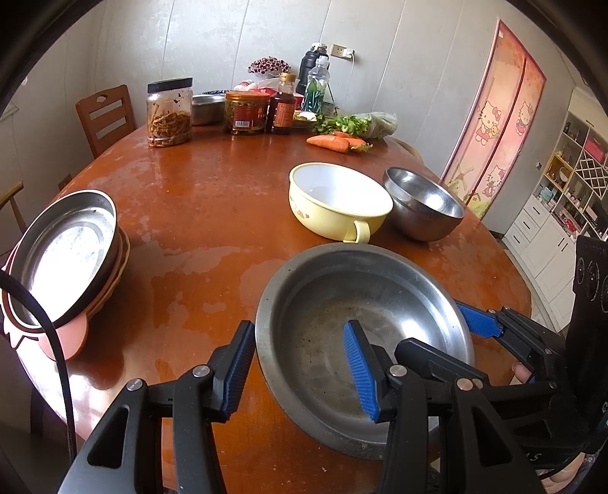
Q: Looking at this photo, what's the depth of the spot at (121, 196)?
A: The camera is 0.237 meters from the spot at (121, 196).
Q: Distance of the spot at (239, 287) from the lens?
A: Maybe 0.182 meters.
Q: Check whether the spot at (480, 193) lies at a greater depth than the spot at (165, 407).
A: Yes
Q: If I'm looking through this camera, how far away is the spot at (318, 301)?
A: Depth: 0.164 meters.
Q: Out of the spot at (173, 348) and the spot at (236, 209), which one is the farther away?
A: It would be the spot at (236, 209).
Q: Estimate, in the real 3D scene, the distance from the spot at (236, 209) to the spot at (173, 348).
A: About 0.167 meters, straight-line.
